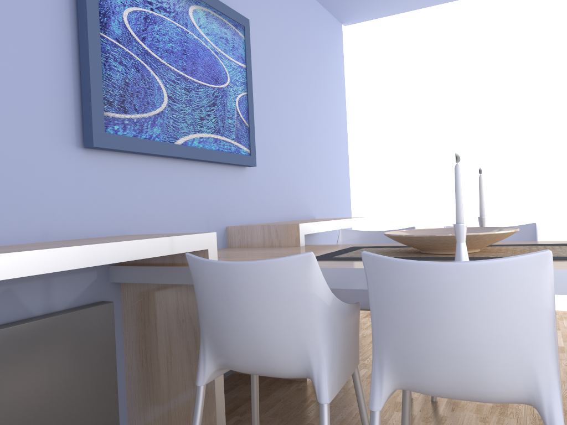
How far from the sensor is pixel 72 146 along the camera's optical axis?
6.20ft

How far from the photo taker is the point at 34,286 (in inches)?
67.8

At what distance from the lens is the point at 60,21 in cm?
187

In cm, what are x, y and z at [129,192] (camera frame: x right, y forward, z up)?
(-67, 215, 9)

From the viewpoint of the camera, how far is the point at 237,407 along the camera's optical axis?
7.55ft

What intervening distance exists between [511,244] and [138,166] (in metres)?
1.65

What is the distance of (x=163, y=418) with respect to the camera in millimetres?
1989

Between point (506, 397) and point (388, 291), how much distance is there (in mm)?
365

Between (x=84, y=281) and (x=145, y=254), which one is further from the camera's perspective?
(x=84, y=281)

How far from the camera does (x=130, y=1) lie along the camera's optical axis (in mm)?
2110

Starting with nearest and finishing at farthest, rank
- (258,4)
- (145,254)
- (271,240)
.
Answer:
(145,254) < (271,240) < (258,4)

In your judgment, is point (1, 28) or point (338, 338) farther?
point (1, 28)

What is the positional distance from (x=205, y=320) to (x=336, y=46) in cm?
366

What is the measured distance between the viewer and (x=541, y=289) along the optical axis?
3.61ft

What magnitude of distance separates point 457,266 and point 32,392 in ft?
4.58

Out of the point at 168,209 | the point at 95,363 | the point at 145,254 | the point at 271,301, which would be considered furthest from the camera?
the point at 168,209

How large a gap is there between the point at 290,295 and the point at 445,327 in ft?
1.38

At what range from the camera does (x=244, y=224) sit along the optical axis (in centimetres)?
297

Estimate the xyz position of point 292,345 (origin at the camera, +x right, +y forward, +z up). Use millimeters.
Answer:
(24, 1394, -378)

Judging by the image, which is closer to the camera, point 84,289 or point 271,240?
point 84,289

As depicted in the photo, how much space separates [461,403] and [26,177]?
6.67 ft

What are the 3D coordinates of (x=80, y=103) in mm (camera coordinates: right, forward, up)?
(-799, 1933, 428)

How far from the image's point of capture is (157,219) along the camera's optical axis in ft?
7.54
